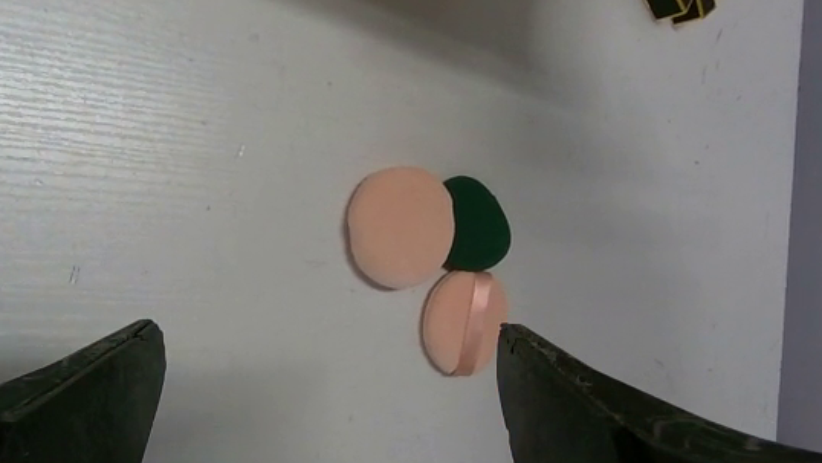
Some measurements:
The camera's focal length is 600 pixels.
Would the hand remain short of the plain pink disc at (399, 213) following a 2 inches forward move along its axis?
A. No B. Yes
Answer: B
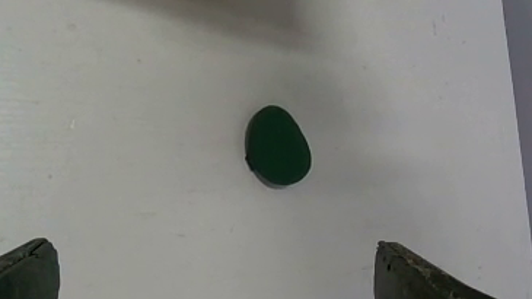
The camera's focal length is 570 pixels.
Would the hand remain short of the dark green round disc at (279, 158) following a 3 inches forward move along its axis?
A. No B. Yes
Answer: B
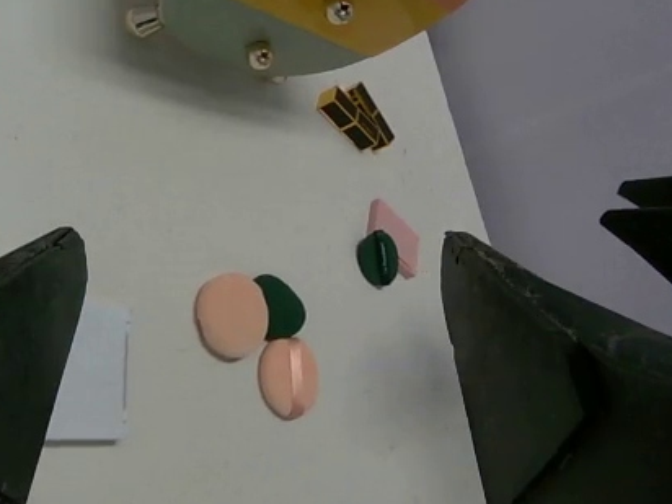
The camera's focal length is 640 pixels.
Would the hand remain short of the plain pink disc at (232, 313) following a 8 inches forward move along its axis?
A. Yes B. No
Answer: B
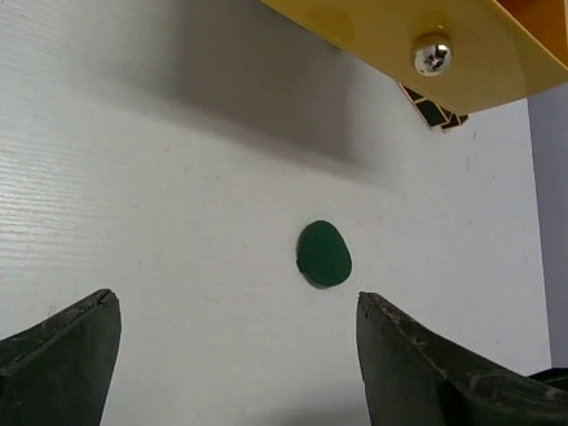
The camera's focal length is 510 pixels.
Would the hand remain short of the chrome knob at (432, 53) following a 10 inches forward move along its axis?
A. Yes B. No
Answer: B
